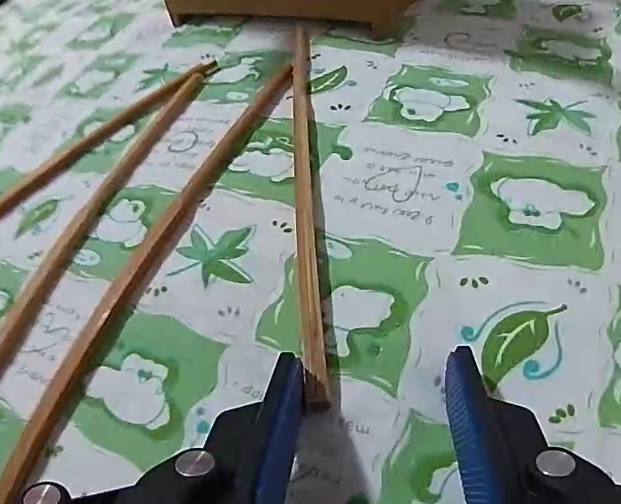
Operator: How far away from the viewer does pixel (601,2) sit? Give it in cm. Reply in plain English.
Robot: The camera is separated from pixel (601,2) by 22.0 centimetres.
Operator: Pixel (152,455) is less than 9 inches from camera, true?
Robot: yes
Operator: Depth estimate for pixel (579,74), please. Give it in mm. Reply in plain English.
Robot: The camera sees pixel (579,74) at a depth of 184 millimetres.
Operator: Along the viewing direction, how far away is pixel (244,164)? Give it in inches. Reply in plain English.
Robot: Pixel (244,164) has a depth from the camera of 7.4 inches.
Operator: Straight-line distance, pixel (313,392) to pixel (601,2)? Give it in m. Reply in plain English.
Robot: Pixel (313,392) and pixel (601,2) are 0.246 metres apart.
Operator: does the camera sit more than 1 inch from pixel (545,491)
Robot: yes
